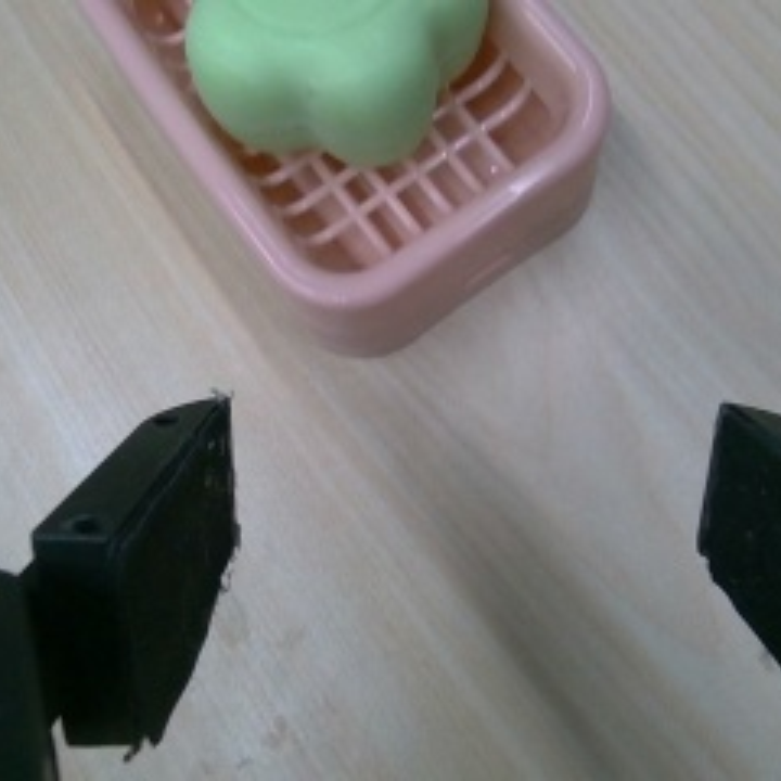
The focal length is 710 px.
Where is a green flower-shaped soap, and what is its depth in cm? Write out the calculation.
Position in the image: (320, 73)
Opposite edges: (196, 82), (444, 82)
Span in pixels = 444 − 196 = 248 px
Real span ≈ 5.0 cm
Depth = focal length × real span / span in pixels = 710 × 5.0 / 248 = 14.3 cm
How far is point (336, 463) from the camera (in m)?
0.17
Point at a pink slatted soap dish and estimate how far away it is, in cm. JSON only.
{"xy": [346, 235], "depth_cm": 16.7}
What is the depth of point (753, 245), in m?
0.17
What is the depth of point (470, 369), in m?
0.17
